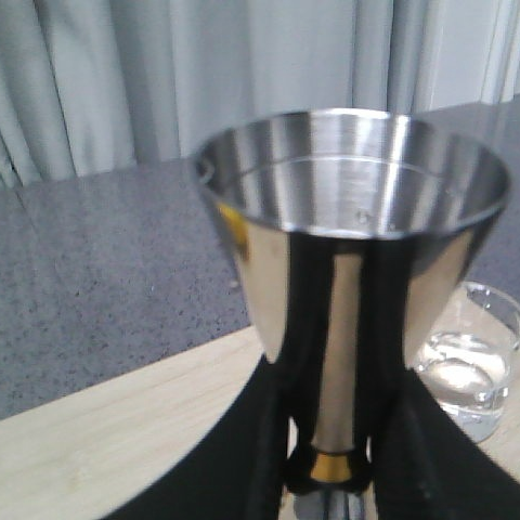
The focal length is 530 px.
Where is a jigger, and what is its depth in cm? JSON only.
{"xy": [354, 216], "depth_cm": 10.5}
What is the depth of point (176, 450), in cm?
24.5
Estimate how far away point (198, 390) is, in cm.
27.7
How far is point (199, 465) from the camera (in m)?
0.07
